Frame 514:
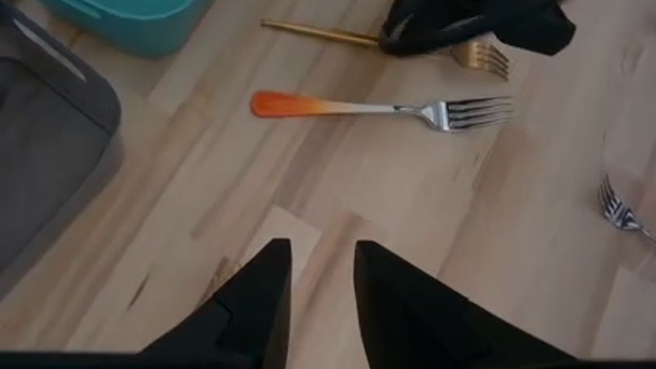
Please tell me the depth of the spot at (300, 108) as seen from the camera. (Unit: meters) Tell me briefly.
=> Maybe 0.367 meters.
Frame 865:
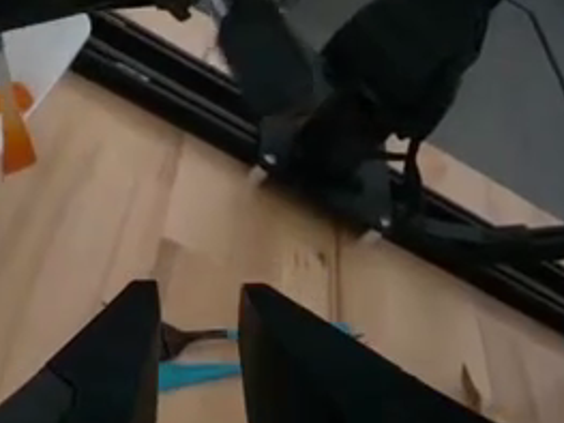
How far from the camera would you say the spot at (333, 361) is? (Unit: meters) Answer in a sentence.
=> The spot at (333, 361) sits about 0.079 meters away.
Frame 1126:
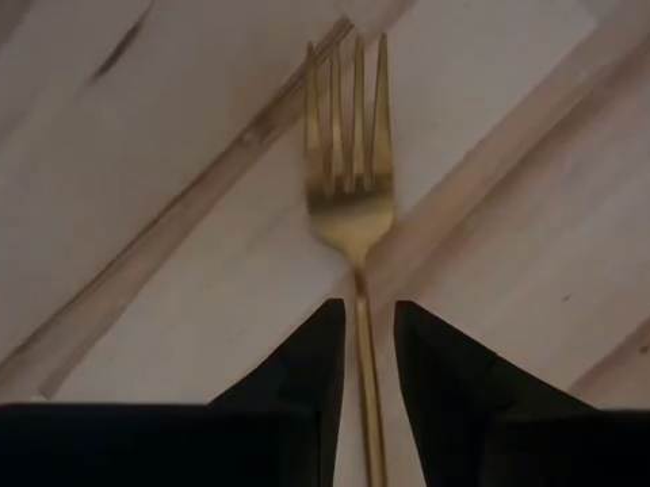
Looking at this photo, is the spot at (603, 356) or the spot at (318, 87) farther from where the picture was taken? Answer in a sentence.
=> It's the spot at (603, 356).
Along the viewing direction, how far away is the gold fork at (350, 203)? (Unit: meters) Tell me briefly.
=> Roughly 0.131 meters.
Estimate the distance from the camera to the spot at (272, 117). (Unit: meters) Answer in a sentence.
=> The camera is 0.127 meters from the spot at (272, 117).
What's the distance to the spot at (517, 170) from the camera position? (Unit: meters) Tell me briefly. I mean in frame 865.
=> 2.912 meters.
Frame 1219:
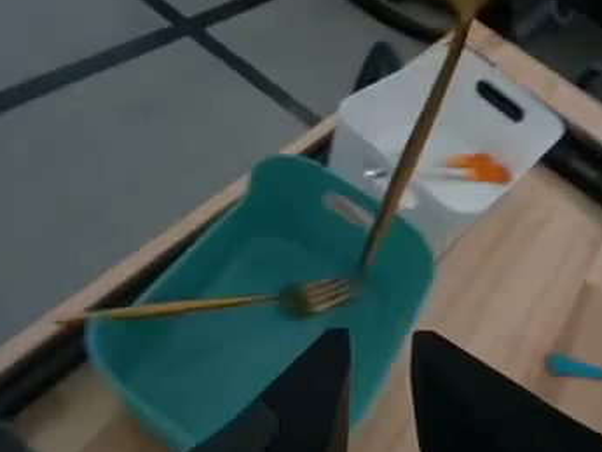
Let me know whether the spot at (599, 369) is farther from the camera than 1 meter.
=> no
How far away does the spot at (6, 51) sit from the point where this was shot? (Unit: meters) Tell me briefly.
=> Close to 1.684 meters.
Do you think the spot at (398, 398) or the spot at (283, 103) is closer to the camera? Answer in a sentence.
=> The nearer one is the spot at (398, 398).
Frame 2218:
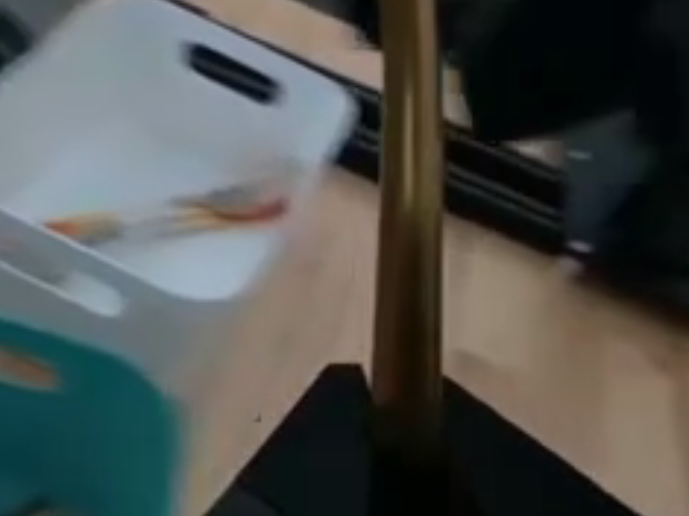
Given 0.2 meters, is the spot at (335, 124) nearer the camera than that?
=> no
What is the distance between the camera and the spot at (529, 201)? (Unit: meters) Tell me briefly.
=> 0.606 meters or so.
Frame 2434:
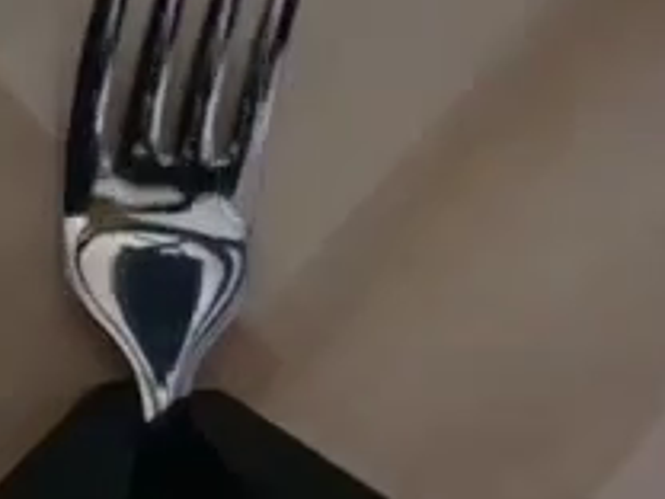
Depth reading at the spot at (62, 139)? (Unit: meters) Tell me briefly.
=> Close to 0.074 meters.
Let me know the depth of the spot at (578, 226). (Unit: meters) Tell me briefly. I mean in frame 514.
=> About 0.413 meters.
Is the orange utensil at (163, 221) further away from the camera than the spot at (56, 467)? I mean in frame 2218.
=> yes
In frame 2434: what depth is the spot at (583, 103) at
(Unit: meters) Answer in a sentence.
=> I'd say 0.096 meters.
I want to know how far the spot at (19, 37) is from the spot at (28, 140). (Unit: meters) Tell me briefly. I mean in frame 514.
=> Around 0.076 meters, point to point.
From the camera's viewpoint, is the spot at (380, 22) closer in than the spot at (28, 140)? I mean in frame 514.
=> no
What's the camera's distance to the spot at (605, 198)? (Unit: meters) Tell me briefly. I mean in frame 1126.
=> 0.141 meters, roughly.
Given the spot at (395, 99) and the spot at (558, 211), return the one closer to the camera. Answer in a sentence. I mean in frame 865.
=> The spot at (395, 99) is nearer.
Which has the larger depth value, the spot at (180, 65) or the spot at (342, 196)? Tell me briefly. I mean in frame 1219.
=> Probably the spot at (180, 65).
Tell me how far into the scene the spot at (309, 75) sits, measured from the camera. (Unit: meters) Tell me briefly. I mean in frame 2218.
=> 0.501 meters.
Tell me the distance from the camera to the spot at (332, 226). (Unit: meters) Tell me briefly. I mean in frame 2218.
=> Roughly 0.545 meters.
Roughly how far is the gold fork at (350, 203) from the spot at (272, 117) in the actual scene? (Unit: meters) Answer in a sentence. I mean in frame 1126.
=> The distance is about 0.033 meters.
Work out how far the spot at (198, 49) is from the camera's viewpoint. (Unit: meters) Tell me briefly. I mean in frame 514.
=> 0.357 meters from the camera.
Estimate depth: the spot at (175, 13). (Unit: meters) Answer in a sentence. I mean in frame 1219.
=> I'd say 2.009 meters.
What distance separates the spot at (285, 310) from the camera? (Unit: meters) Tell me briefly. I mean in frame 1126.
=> Estimated at 0.143 meters.
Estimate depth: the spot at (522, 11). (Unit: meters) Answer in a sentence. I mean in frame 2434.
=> It's roughly 0.091 meters from the lens.
